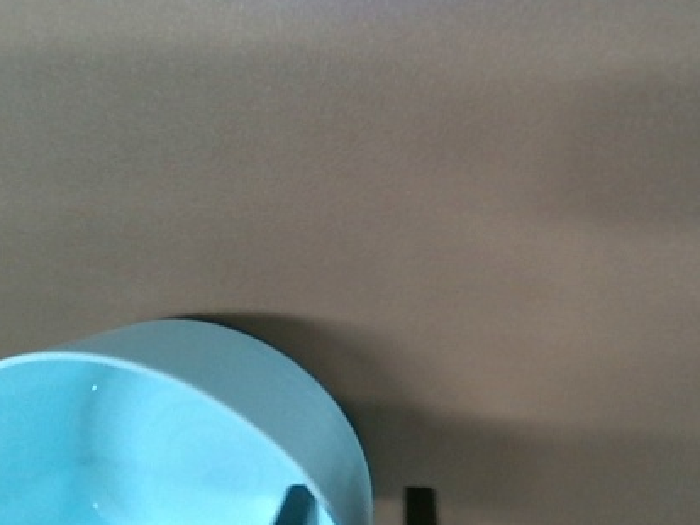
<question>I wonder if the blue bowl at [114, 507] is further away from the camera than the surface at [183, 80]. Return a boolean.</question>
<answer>true</answer>
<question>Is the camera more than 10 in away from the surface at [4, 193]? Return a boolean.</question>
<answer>false</answer>
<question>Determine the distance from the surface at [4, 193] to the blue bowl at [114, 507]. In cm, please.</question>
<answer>10.2 cm</answer>
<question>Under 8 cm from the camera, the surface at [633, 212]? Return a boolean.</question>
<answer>false</answer>
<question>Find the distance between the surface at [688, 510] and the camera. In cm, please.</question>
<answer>15.9 cm</answer>
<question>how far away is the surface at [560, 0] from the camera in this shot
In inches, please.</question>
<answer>5.2 in</answer>
